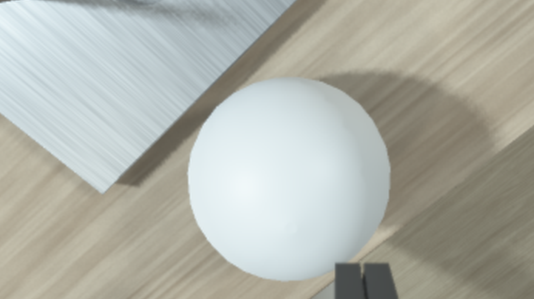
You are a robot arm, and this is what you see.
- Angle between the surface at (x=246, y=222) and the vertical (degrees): 67
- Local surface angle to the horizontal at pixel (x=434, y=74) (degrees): 0
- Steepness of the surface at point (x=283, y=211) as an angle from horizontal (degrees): 9
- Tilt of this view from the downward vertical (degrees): 22
